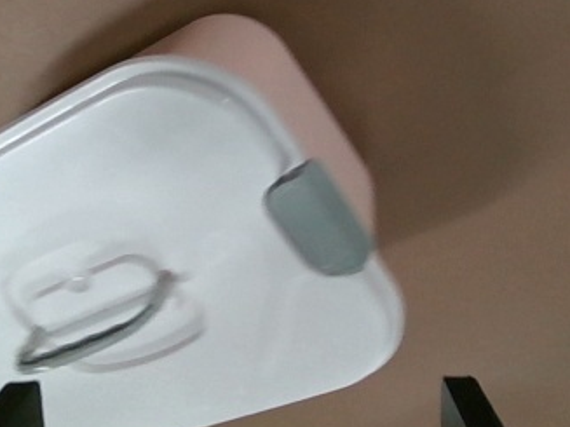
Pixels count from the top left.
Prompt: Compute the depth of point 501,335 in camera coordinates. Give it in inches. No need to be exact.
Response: 23 inches

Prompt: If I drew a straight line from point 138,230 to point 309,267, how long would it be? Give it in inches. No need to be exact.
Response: 4 inches

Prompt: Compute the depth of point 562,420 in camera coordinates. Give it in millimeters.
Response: 644 millimeters

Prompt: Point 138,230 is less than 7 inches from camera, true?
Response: No

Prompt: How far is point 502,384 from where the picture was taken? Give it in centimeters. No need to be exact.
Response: 63 centimeters

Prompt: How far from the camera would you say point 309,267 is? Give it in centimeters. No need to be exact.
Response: 37 centimeters

